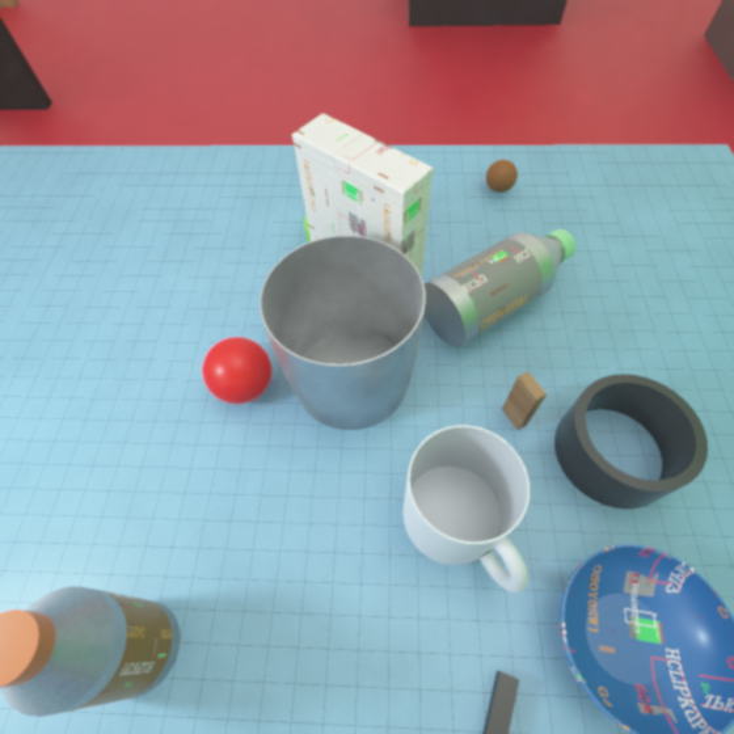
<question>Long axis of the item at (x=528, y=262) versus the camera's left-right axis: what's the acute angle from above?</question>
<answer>34 deg</answer>
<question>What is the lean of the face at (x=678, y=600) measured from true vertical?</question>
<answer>46 deg</answer>
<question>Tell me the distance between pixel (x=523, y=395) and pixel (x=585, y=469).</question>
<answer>2.7 inches</answer>
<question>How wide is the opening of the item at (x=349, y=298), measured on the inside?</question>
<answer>4.4 inches</answer>
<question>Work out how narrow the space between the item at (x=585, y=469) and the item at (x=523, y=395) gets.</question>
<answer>0.9 inches</answer>
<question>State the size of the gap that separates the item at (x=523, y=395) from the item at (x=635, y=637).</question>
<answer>4.1 inches</answer>
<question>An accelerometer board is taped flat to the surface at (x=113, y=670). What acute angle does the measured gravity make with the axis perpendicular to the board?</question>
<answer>90 deg</answer>
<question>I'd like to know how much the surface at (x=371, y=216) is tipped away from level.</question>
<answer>90 deg</answer>
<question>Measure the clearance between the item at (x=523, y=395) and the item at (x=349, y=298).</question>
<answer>3.0 inches</answer>
